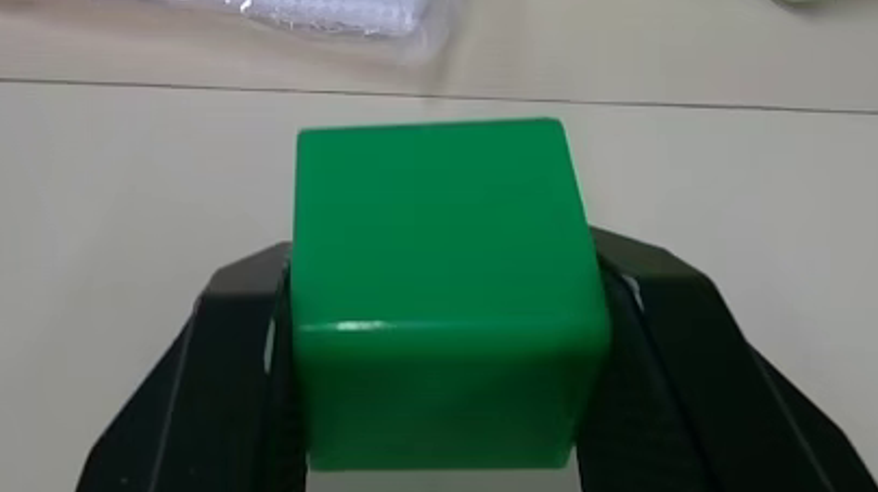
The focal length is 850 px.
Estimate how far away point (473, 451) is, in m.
0.086
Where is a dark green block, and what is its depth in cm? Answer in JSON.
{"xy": [445, 293], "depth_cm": 7.5}
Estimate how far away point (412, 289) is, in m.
0.075
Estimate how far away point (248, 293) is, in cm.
7.3
